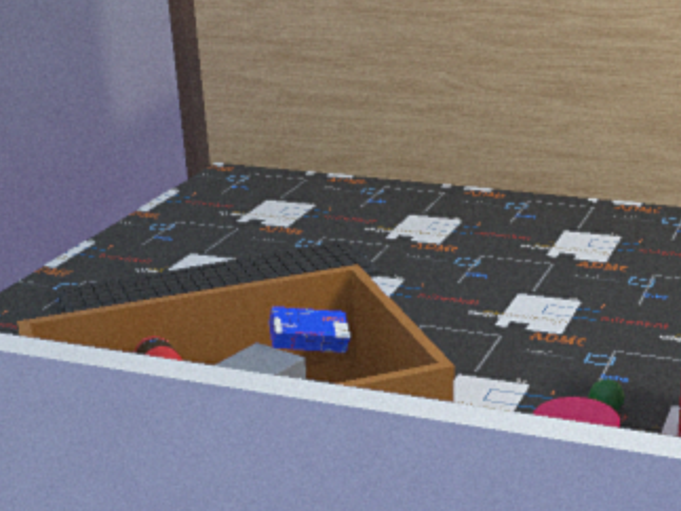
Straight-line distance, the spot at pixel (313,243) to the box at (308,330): 0.6 meters.
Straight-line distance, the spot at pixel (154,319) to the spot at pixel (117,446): 0.7 meters.
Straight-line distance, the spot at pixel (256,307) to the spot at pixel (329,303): 0.1 meters.
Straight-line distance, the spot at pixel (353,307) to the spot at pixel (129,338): 0.3 meters.
